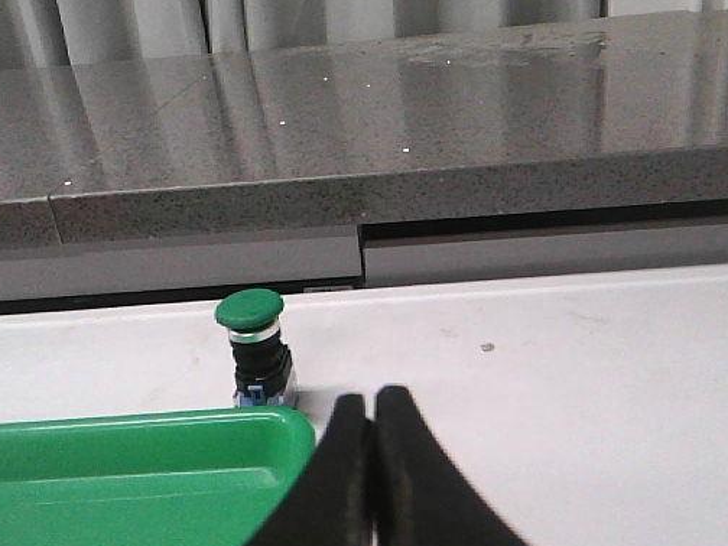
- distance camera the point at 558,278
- 550 millimetres.
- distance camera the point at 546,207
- 518 millimetres.
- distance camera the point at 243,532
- 356 millimetres.
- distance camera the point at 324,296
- 564 millimetres.
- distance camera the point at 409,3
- 1086 millimetres.
